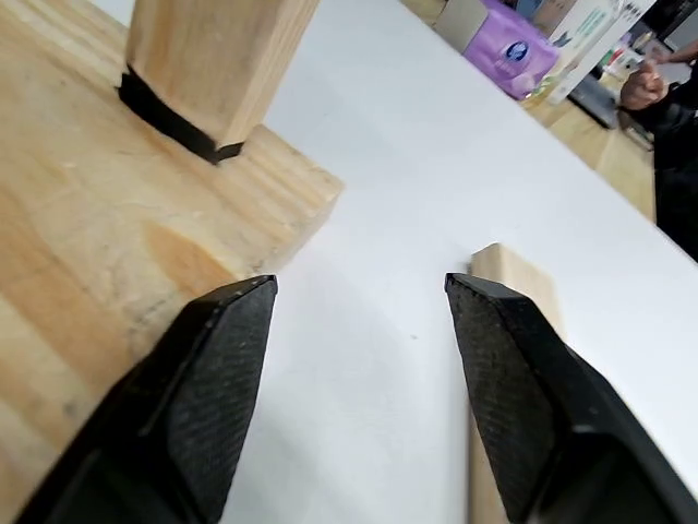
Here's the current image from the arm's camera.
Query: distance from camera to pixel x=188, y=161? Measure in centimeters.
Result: It's 11.6 centimeters away.
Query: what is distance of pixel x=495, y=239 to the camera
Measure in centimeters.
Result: Depth: 20.5 centimeters.
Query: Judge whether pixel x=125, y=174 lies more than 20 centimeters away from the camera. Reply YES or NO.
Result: NO
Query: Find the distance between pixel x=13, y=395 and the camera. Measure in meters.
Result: It's 0.067 meters away.
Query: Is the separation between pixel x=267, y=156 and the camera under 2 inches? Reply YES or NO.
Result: NO
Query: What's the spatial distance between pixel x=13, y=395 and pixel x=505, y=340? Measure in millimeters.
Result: Roughly 100 millimeters.
